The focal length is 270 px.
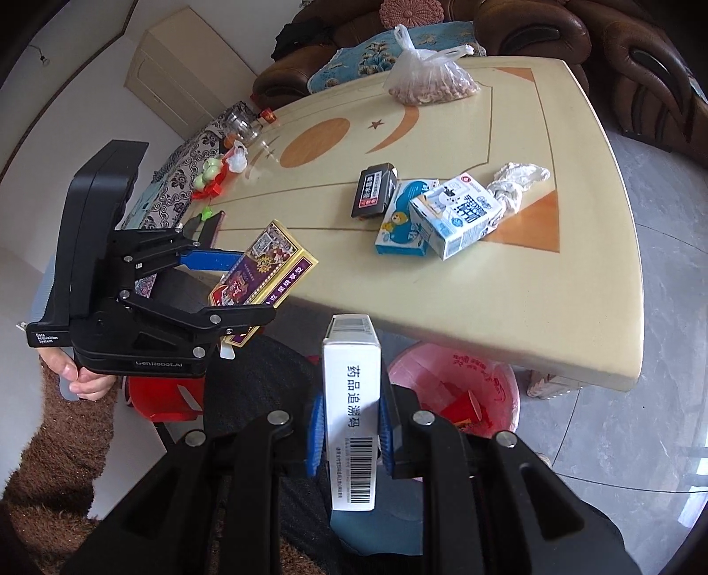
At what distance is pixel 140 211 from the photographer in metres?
1.686

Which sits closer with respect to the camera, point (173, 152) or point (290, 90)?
point (290, 90)

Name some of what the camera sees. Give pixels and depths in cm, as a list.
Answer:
- pink-lined trash bin [456,389]: 63.0 cm
- white medicine box [352,407]: 9.1 cm

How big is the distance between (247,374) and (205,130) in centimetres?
213.1

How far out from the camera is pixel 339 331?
0.109 meters

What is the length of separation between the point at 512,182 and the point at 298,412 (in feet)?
1.051

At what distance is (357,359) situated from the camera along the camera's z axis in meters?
0.089

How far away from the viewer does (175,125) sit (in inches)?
94.14

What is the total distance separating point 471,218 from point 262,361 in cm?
36.0

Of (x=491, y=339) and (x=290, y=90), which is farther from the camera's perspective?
(x=290, y=90)

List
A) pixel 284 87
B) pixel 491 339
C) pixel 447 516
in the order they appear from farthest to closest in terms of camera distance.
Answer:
pixel 284 87 > pixel 491 339 > pixel 447 516

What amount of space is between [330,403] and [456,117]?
0.517m

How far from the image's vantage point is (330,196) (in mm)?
453

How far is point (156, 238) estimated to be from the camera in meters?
0.175

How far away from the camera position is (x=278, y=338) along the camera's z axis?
1029 millimetres

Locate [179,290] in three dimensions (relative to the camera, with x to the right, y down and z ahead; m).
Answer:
(-1.227, -0.059, 1.674)

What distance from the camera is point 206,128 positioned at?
1.626 meters

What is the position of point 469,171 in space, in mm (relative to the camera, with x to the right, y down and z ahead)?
(169, -180, 330)
